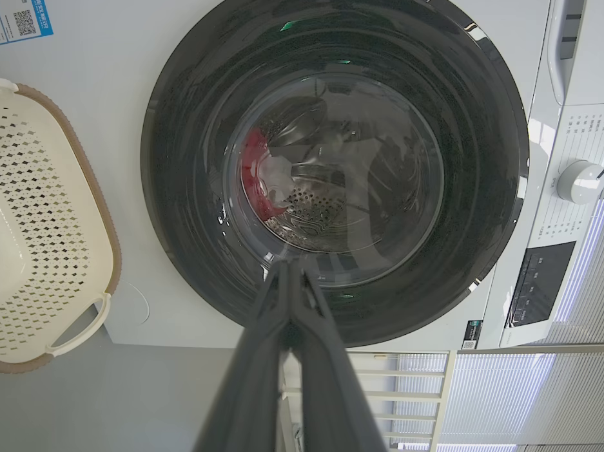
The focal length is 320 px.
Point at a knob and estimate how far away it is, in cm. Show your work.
Position in the image: (579, 180)
Endpoints: (573, 203), (587, 161)
Size in the image = sqrt((587 - 573)^2 + (203 - 161)^2) = 44 px
Physical size: about 4.9 cm
Depth = focal length * physical size / size in the image = 320 * 4.9 / 44 = 35.6 cm
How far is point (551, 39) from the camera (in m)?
0.290
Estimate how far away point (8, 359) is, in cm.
31.7
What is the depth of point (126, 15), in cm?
32.9
